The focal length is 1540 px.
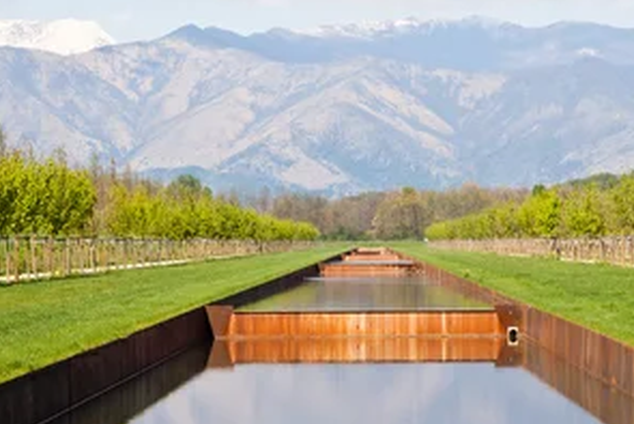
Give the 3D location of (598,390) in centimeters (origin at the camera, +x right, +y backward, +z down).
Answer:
(573, -3120, 363)

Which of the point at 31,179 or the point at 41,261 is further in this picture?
the point at 41,261

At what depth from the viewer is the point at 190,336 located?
4237 cm

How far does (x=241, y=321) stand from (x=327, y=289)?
1335 inches

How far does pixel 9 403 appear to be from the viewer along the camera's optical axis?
75.3ft

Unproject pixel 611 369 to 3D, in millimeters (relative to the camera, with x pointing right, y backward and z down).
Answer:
(6085, -31680, 3243)

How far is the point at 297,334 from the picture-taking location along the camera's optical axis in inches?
1759

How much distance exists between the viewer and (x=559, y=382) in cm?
3348

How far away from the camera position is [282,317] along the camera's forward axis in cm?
4492

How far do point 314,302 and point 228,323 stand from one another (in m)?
18.5

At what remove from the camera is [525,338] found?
4484 cm

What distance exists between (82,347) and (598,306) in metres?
18.0

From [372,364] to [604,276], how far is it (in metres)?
30.5

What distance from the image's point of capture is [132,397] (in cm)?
3062

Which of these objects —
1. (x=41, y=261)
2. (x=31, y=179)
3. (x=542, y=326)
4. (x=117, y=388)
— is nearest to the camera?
(x=117, y=388)

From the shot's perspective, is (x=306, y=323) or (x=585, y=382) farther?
(x=306, y=323)

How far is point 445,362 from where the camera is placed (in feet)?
126

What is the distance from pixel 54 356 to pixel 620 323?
14213 mm

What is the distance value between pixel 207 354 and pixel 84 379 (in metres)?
12.7

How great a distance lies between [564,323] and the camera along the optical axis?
38.3 meters

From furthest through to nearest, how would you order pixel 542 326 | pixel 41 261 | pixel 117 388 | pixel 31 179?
pixel 41 261 > pixel 31 179 > pixel 542 326 > pixel 117 388

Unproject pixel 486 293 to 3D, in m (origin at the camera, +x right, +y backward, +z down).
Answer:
(6.41, -58.09, 3.09)

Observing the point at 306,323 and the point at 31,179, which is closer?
the point at 306,323
